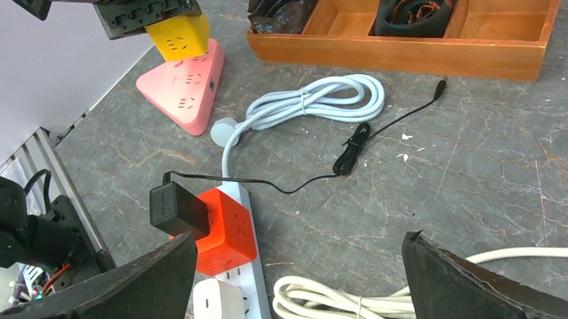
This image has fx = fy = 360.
[INFO] sideways move to the pink triangular socket block: 0.17 m to the left
[INFO] fingers to the pink triangular socket block forward along the gripper's axis: 0.37 m
